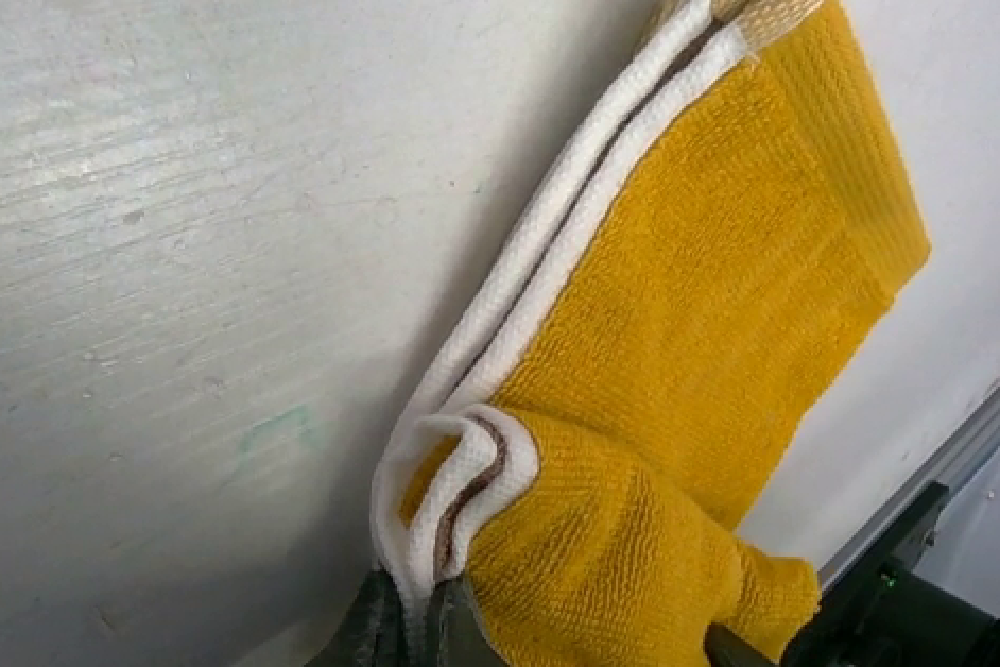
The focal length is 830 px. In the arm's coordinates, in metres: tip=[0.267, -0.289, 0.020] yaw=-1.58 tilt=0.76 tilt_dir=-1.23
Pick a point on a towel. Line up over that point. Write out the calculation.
Towel: at (718, 234)
Spot straight below the gripper: (383, 547)
Offset right in the picture ≈ 0.075 m
Offset up in the picture ≈ 0.047 m
Picture right, in the arm's axes = (cos(yaw), sin(yaw)) = (cos(-1.58), sin(-1.58)) = (-0.009, -1.000)
Picture up, in the arm's axes = (-sin(yaw), cos(yaw)) = (1.000, -0.009)
Move = offset right × picture right + offset up × picture up = 0.075 × (-0.009, -1.000) + 0.047 × (1.000, -0.009) = (0.046, -0.075) m
Target = tip + move = (0.267, -0.289) + (0.046, -0.075) = (0.313, -0.364) m
Distance to move = √(0.046² + (-0.075)²) = 0.088 m
Lined up to begin with (within 0.02 m)? 0.088 ≥ 0.02, so no
